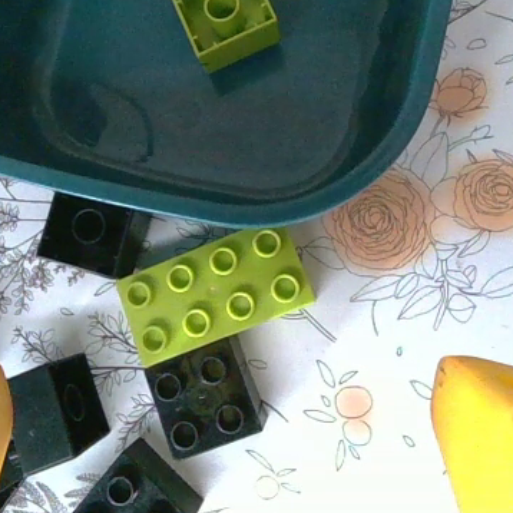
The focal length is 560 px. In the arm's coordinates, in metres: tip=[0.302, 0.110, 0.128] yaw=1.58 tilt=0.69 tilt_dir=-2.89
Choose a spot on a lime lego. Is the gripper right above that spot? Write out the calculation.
Lime lego: at (212, 291)
Going straight down, the gripper lands at: (280, 344)
Gap right in the image ≈ -0.021 m
Gap up in the image ≈ 0.019 m
Image right, in the arm's axes = (cos(yaw), sin(yaw)) = (cos(1.58), sin(1.58)) = (-0.009, 1.000)
Image up, in the arm's axes = (-sin(yaw), cos(yaw)) = (-1.000, -0.009)
Move = gap right × image right + gap up × image up = -0.021 × (-0.009, 1.000) + 0.019 × (-1.000, -0.009) = (-0.019, -0.021) m
Goal = tip + move = (0.302, 0.110) + (-0.019, -0.021) = (0.283, 0.089) m
Distance to move = √((-0.019)² + (-0.021)²) = 0.028 m
Lined up (within 0.02 m)? 0.028 ≥ 0.02, so no
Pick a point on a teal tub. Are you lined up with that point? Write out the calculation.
Teal tub: at (426, 48)
Going straight down, the gripper lands at: (280, 344)
Gap right in the image ≈ 0.048 m
Gap up in the image ≈ 0.079 m
Image right, in the arm's axes = (cos(yaw), sin(yaw)) = (cos(1.58), sin(1.58)) = (-0.009, 1.000)
Image up, in the arm's axes = (-sin(yaw), cos(yaw)) = (-1.000, -0.009)
Move = gap right × image right + gap up × image up = 0.048 × (-0.009, 1.000) + 0.079 × (-1.000, -0.009) = (-0.079, 0.047) m
Goal = tip + move = (0.302, 0.110) + (-0.079, 0.047) = (0.223, 0.157) m
Distance to move = √((-0.079)² + 0.047²) = 0.092 m
Lined up (within 0.02 m)? 0.092 ≥ 0.02, so no
